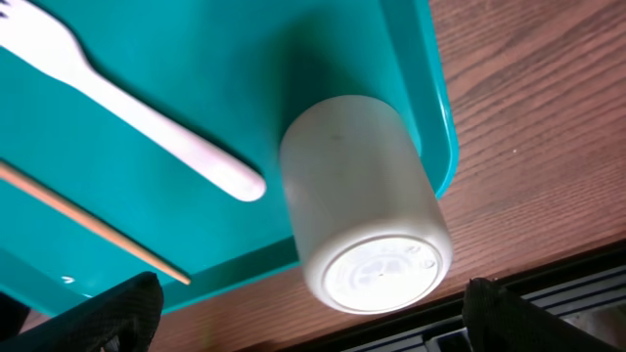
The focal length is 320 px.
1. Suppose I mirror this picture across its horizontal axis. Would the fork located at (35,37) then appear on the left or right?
Left.
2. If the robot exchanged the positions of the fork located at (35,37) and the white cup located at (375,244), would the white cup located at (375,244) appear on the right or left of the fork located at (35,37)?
Left.
